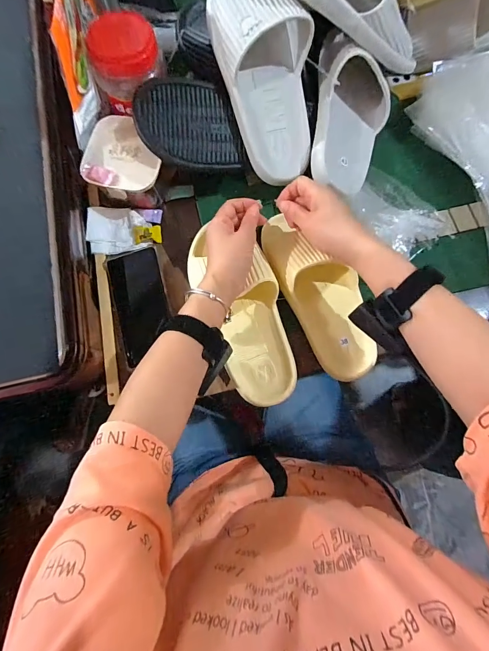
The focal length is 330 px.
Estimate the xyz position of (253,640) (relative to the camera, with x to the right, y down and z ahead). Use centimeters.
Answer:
(0.5, 19.2, 21.4)

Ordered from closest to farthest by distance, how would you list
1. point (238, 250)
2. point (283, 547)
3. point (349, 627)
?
point (349, 627) → point (283, 547) → point (238, 250)

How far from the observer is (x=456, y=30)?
483 mm

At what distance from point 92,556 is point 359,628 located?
0.17 meters

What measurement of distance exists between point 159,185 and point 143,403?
345 mm

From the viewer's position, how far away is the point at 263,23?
366 mm

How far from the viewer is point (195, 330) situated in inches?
13.05

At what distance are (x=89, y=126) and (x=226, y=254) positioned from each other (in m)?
0.29

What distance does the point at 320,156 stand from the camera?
422 millimetres

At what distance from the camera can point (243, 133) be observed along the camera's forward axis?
433mm

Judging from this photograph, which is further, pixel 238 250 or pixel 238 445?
pixel 238 445

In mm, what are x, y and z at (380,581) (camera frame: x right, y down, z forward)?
(93, 173, 236)

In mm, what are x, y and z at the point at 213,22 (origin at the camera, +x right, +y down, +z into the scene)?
(-38, -375, 394)

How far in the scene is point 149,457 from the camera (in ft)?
0.84

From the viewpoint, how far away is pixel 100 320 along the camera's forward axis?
1.511ft

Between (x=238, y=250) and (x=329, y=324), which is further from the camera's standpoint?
(x=329, y=324)

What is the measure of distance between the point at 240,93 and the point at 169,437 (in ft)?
1.38

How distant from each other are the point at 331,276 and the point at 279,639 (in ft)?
1.18

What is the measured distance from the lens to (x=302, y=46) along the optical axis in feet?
1.33

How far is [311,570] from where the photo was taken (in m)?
0.27

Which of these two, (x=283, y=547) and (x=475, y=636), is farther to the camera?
(x=283, y=547)

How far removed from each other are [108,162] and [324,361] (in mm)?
394

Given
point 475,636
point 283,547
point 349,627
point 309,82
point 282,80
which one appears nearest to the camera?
point 475,636
